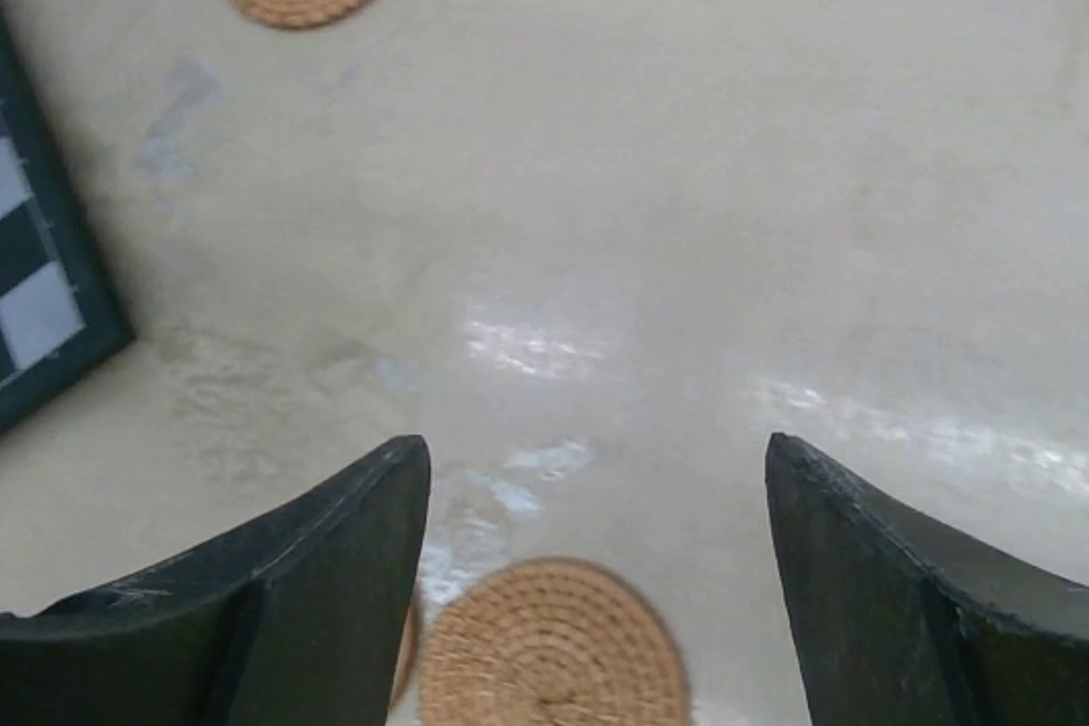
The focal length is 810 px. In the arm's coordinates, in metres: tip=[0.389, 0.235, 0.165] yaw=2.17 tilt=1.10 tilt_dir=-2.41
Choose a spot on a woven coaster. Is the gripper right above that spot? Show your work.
Woven coaster: at (554, 698)
Going straight down, the gripper lands at: (704, 488)
Gap right in the image ≈ -0.055 m
Gap up in the image ≈ -0.074 m
Image right, in the arm's axes = (cos(yaw), sin(yaw)) = (cos(2.17), sin(2.17)) = (-0.564, 0.826)
Image up, in the arm's axes = (-sin(yaw), cos(yaw)) = (-0.826, -0.564)
Move = gap right × image right + gap up × image up = -0.055 × (-0.564, 0.826) + (-0.074) × (-0.826, -0.564) = (0.092, -0.004) m
Goal = tip + move = (0.389, 0.235) + (0.092, -0.004) = (0.481, 0.231) m
Length of the move = √(0.092² + (-0.004)²) = 0.092 m
Lined up (within 0.02 m)? 0.092 ≥ 0.02, so no
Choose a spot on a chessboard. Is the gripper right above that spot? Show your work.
Chessboard: at (25, 314)
Going straight down, the gripper lands at: (704, 488)
Gap right in the image ≈ -0.288 m
Gap up in the image ≈ 0.077 m
Image right, in the arm's axes = (cos(yaw), sin(yaw)) = (cos(2.17), sin(2.17)) = (-0.564, 0.826)
Image up, in the arm's axes = (-sin(yaw), cos(yaw)) = (-0.826, -0.564)
Move = gap right × image right + gap up × image up = -0.288 × (-0.564, 0.826) + 0.077 × (-0.826, -0.564) = (0.099, -0.281) m
Goal = tip + move = (0.389, 0.235) + (0.099, -0.281) = (0.488, -0.046) m
Length of the move = √(0.099² + (-0.281)²) = 0.298 m
Lined up (within 0.02 m)? 0.298 ≥ 0.02, so no
